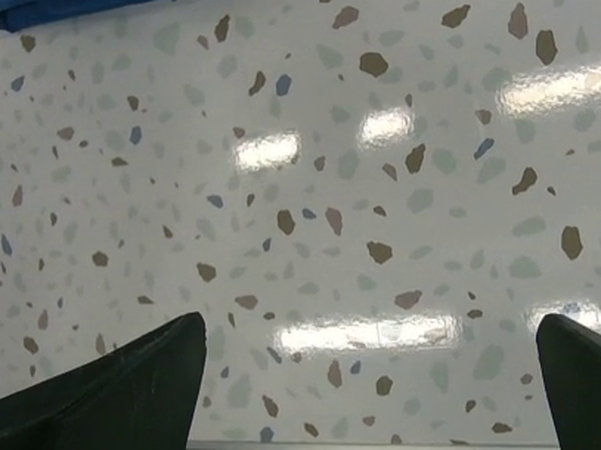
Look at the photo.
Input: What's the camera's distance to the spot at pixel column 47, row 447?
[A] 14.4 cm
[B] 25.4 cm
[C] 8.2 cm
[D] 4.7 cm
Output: [C] 8.2 cm
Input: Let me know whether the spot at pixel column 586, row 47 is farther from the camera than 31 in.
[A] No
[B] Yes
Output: [A] No
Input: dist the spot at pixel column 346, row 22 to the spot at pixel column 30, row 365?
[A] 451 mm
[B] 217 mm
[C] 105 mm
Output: [A] 451 mm
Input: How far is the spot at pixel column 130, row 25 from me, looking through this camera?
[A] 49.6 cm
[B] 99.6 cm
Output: [A] 49.6 cm
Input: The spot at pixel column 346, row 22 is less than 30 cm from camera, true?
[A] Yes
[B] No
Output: [B] No
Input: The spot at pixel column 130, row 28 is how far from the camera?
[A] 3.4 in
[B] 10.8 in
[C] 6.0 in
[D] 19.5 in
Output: [D] 19.5 in
